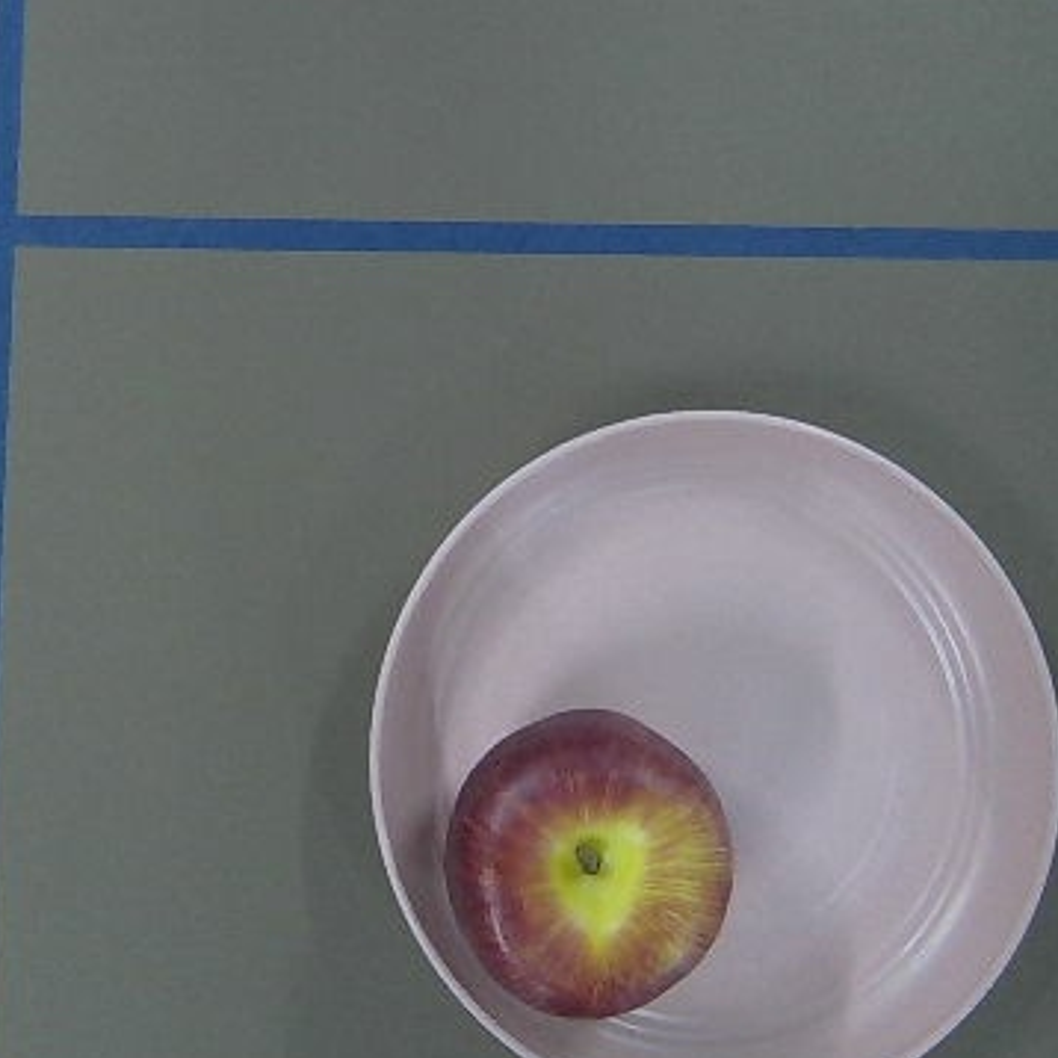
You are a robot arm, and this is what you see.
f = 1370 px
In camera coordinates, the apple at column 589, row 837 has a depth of 349 millimetres.
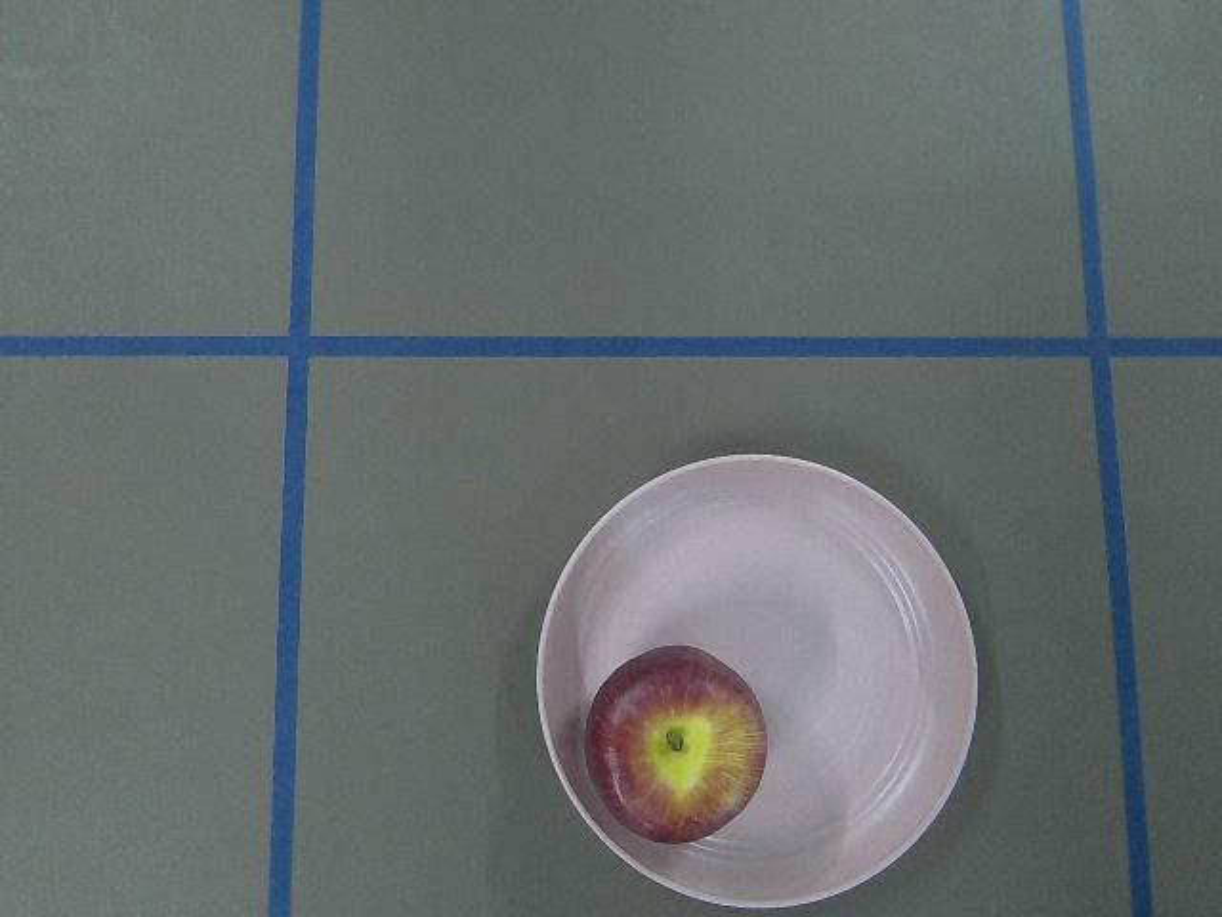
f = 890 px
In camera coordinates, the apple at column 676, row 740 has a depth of 353 millimetres.
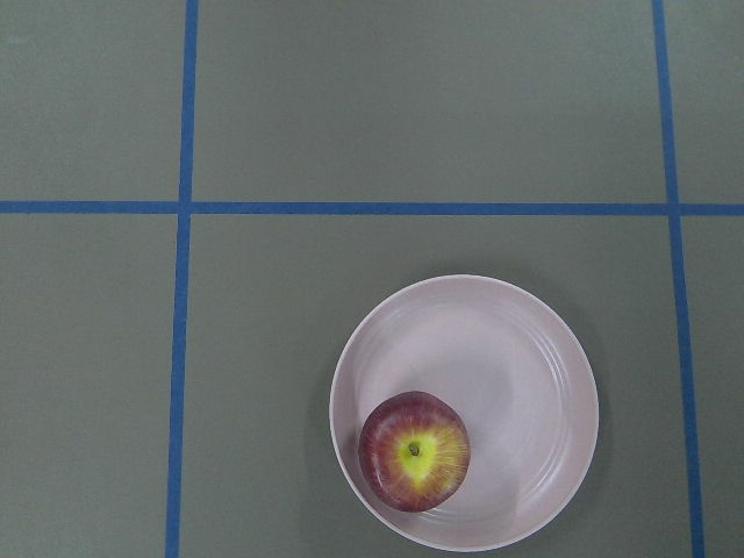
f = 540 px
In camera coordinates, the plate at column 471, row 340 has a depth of 426 millimetres.
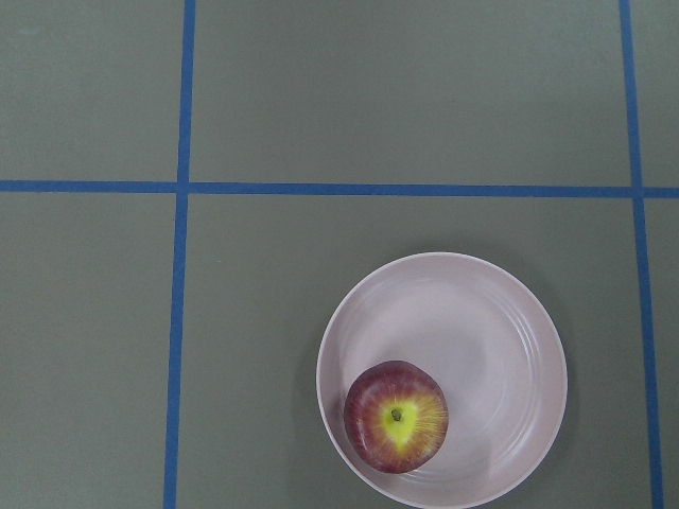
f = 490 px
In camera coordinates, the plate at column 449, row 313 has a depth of 418 millimetres.
